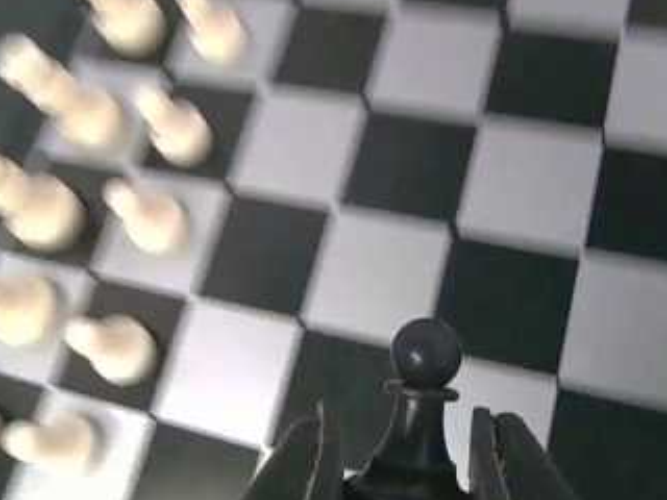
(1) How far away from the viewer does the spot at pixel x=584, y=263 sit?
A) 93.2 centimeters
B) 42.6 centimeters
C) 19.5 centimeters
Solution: C
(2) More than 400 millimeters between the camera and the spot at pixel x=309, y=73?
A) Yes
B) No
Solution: B
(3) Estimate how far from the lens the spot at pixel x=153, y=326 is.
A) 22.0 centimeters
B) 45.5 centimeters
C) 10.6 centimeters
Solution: A
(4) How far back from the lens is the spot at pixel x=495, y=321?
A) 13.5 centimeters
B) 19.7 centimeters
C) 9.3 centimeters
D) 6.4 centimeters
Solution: B
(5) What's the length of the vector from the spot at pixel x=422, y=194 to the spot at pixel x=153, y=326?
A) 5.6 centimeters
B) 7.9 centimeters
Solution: B
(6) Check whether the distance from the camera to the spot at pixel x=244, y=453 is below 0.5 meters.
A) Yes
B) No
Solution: A
